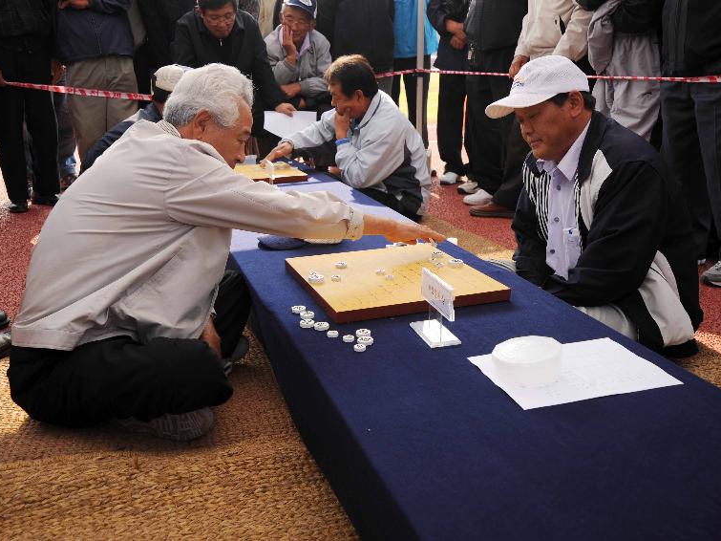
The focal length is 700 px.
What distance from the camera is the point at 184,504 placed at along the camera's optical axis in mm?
1474

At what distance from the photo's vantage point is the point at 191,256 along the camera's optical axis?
1712 millimetres

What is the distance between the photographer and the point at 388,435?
3.67 feet

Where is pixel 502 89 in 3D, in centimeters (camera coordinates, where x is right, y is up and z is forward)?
(92, 117, 451)

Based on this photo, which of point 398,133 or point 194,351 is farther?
point 398,133

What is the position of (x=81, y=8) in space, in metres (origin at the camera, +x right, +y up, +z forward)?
(-1.71, 1.61, 4.33)

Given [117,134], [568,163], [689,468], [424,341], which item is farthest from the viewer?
[117,134]

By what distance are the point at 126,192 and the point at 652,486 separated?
127 cm

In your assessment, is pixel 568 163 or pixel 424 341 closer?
pixel 424 341

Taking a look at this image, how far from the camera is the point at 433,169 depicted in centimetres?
591

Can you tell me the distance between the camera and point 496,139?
492 centimetres

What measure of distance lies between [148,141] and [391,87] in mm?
3873

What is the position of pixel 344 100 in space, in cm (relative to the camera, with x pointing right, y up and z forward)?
(-8, 83, 344)

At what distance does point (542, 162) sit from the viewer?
2.11 meters

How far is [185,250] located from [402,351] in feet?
2.05

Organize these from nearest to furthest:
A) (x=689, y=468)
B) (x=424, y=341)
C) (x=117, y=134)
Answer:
(x=689, y=468), (x=424, y=341), (x=117, y=134)

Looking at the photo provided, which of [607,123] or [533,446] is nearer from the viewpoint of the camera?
[533,446]

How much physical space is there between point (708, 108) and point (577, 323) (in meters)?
1.89

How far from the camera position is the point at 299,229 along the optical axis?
70.0 inches

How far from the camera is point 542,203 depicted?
7.21 feet

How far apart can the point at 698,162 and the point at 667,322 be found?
1.65 meters

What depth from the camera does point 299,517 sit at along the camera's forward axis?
1470 mm

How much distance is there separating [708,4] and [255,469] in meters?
2.56
